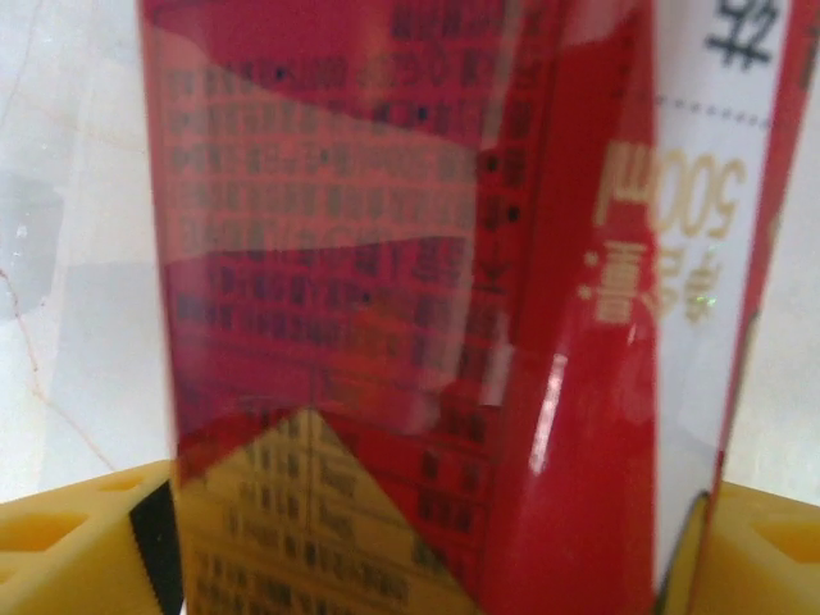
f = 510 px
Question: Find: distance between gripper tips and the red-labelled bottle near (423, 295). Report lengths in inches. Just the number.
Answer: 2

